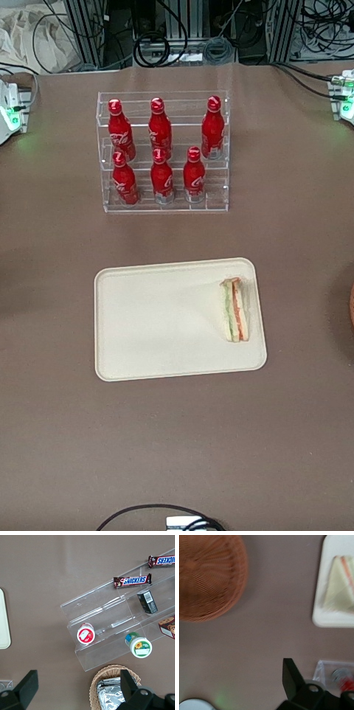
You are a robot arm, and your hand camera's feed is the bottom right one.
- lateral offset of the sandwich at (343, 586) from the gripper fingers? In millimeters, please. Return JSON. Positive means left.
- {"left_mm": -280}
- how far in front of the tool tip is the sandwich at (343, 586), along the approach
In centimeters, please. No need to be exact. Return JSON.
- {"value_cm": 34}
